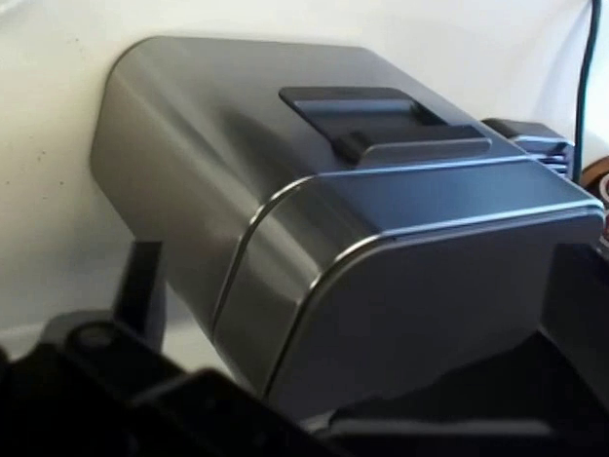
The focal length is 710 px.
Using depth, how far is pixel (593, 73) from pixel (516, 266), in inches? About 18.6 inches apart.
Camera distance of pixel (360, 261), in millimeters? Roughly 309 millimeters from the viewpoint.
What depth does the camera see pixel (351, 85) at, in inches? Roughly 17.9 inches.
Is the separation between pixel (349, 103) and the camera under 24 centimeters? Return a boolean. false
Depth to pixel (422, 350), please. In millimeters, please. About 404 millimeters from the camera.
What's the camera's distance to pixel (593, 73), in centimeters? It's 79.7 centimeters away.
